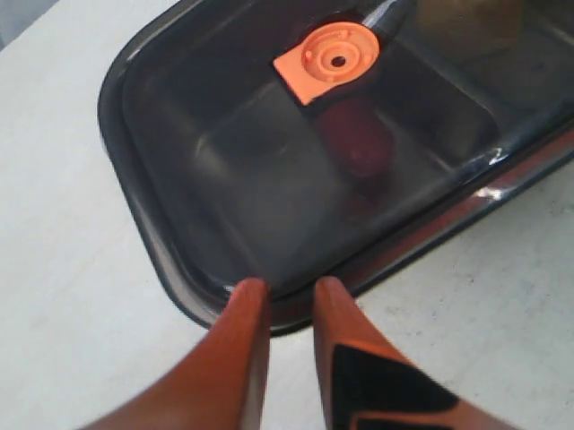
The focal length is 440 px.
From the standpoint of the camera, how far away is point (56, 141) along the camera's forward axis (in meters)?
0.29

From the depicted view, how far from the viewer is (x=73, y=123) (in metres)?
0.30

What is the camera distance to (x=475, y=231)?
0.654 feet

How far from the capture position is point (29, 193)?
0.922ft

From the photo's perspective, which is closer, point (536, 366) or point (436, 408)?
point (436, 408)

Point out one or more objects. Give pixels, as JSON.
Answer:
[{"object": "sausage", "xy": [359, 148]}]

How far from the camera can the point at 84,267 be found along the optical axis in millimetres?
248

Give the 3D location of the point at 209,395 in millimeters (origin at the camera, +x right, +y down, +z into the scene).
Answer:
(-11, 30, 67)

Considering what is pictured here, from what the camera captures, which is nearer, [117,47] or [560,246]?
[560,246]

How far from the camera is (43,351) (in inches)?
9.17

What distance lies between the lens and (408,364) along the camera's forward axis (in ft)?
0.25

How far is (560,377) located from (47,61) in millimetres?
366

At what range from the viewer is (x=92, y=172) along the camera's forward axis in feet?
0.90

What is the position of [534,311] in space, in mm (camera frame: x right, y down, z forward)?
(100, 47, 181)

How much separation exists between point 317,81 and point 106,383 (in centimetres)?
17.5

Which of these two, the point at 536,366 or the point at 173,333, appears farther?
the point at 173,333

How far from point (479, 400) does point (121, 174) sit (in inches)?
6.65
